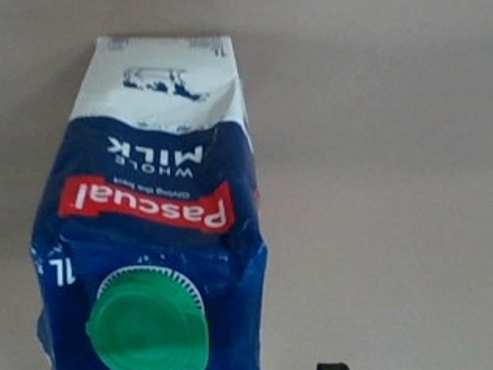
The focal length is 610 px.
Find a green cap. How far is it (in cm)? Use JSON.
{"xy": [148, 331], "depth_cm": 16.9}
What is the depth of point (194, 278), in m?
0.17
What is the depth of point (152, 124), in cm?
24.0
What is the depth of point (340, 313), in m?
0.42
